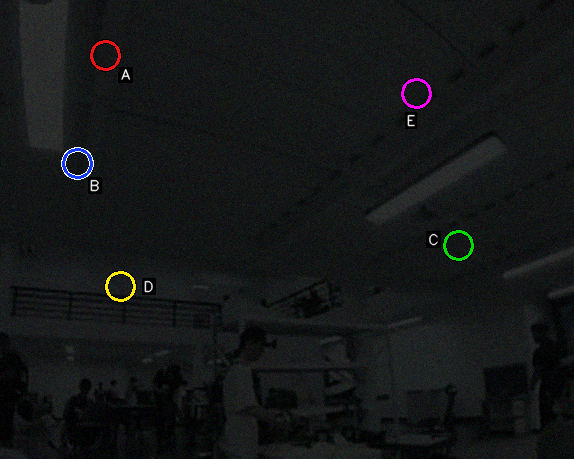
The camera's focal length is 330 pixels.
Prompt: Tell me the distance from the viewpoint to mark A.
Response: about 1.37 meters

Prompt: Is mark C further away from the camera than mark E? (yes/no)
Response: yes

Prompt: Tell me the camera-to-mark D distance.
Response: about 4.70 meters

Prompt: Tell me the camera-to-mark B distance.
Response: about 2.20 meters

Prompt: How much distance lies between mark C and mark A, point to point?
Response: about 4.53 meters

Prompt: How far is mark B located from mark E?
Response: about 2.49 meters

